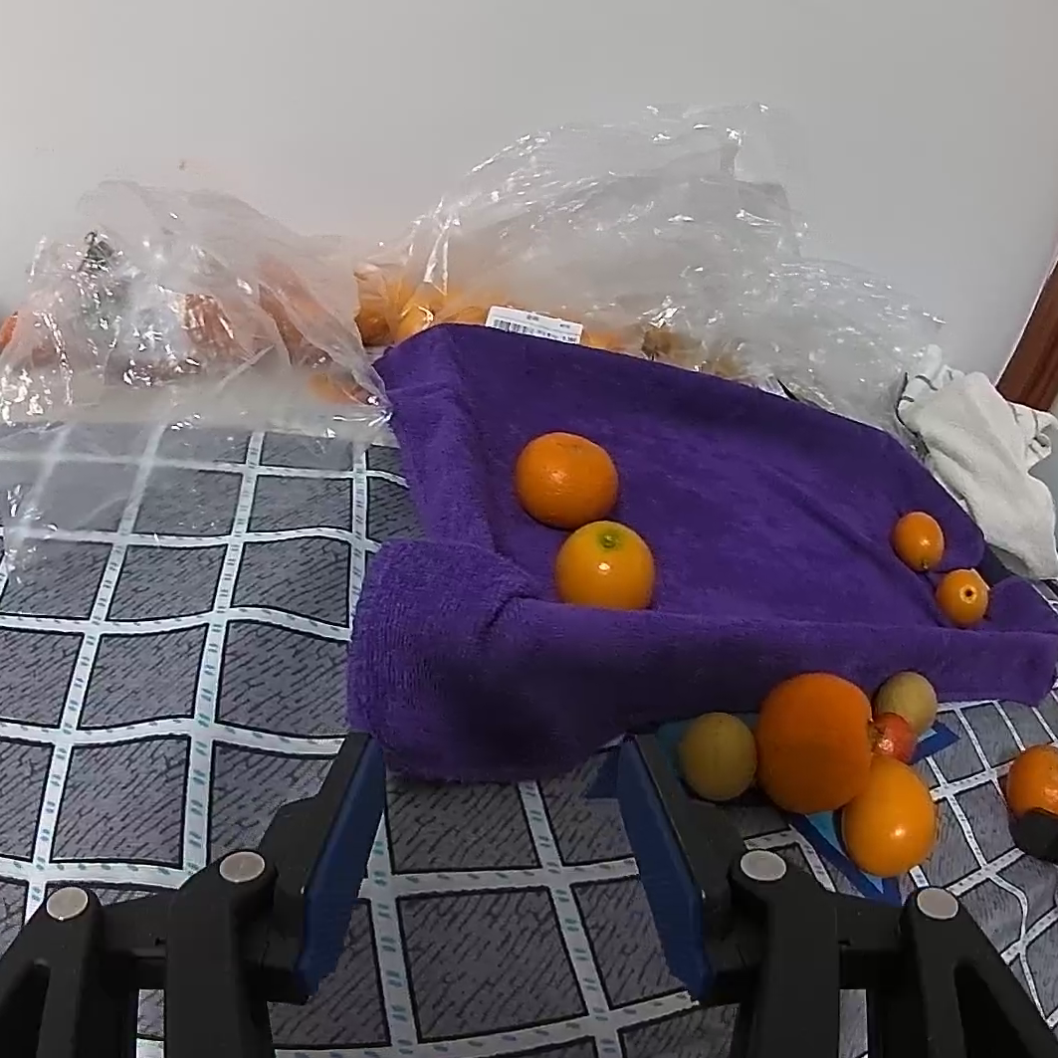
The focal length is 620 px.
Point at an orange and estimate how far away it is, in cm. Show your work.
Position in the image: (563, 475)
Opposite edges: (515, 480), (617, 480)
Span in the image = 617 − 515 = 102 px
Actual span ≈ 3.9 cm
Distance from the camera = focal length × actual span / span in the image = 620 × 3.9 / 102 = 23.7 cm
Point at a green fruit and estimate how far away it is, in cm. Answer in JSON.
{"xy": [719, 744], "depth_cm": 16.0}
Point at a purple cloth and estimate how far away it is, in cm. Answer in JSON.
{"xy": [768, 507], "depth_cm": 30.1}
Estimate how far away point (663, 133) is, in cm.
33.6
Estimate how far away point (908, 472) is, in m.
0.354
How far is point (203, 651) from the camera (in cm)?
15.6
